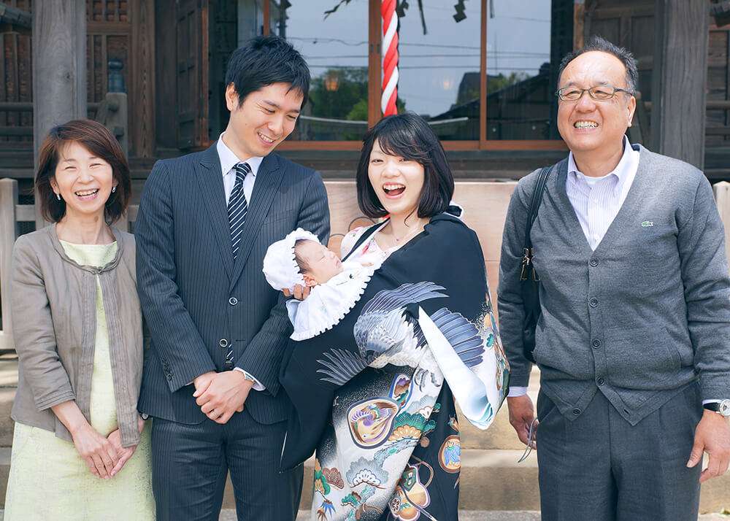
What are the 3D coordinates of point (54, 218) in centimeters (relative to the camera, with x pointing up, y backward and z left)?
(14, -251, 105)

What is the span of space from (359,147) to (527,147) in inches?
65.4

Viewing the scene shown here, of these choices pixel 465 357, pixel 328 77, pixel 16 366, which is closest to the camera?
pixel 465 357

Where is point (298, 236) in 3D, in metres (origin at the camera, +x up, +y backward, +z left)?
(0.07, -2.14, 0.19)

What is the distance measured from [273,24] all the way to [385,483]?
765 cm

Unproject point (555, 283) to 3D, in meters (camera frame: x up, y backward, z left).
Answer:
(-0.07, -2.25, -0.58)

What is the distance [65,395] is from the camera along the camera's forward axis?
2.29 meters

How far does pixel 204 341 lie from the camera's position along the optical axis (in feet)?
7.66

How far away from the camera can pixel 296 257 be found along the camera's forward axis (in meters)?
2.13

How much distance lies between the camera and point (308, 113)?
9492 mm

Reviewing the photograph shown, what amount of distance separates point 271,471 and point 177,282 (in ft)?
2.20

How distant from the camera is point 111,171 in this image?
245cm

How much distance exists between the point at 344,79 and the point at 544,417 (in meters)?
7.72

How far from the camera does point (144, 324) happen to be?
2.61 metres

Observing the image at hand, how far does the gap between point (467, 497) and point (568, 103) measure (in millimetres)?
2137

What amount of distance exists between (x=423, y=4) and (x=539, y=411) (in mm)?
7965

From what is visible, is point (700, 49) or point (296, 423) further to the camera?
point (700, 49)

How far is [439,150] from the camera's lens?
218 centimetres

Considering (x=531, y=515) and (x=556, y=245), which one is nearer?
(x=556, y=245)

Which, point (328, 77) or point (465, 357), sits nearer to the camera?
point (465, 357)

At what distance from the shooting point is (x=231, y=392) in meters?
2.25

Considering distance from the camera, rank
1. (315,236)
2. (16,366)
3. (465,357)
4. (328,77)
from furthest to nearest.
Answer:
(328,77) > (16,366) > (315,236) > (465,357)

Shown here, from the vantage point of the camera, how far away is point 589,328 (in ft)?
7.21
